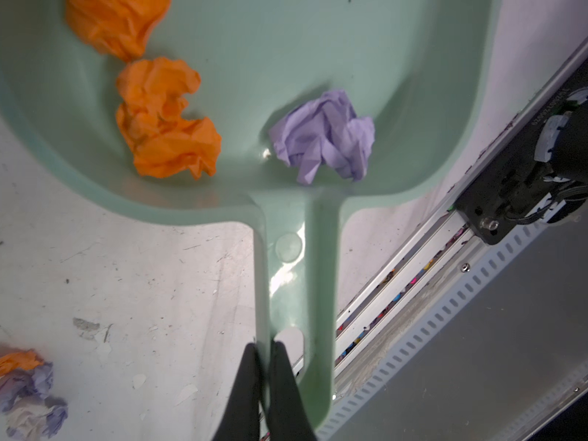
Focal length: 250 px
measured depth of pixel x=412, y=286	27.4cm
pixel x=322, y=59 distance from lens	11.3cm
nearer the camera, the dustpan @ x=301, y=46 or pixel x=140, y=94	pixel x=140, y=94
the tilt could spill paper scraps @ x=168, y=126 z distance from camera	8.9cm
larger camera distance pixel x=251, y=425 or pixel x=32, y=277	pixel x=32, y=277
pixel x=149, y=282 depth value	17.7cm
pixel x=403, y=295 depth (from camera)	27.6cm
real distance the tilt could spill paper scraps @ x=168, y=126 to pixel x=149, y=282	13.2cm
